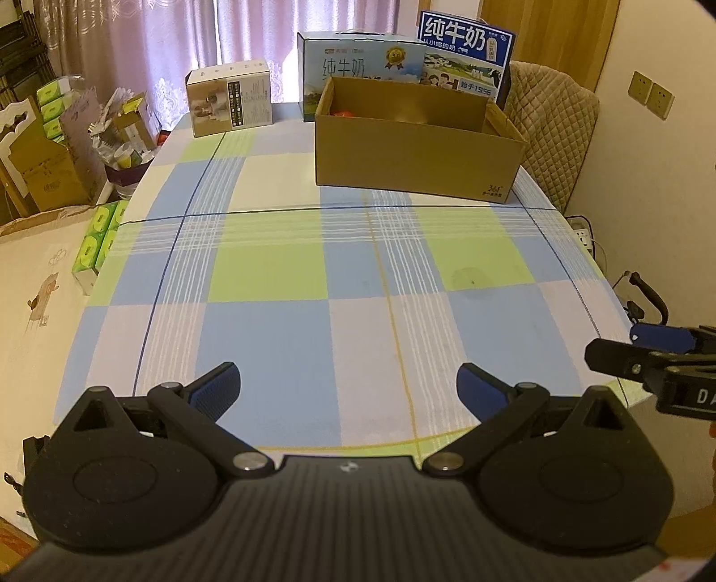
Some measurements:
Along the viewing direction, how far away is the spot at (352,321), in centimeters?
36.9 cm

What's the depth of the cardboard box near (416,157) in this frame, in centimeters?
47.7 cm

Give the depth of the checked worktop near (358,278) relative to the camera. In centimeters, please.
41.1 cm

Work out how far the bench near (268,340) is from the camera's viewpoint. In centimeters, please.
34.7 cm

Distance of the spot at (578,293) from the lens, in centimeters?
41.4 cm

What distance is the spot at (335,415) from the camera at, in centimeters?
29.9 cm

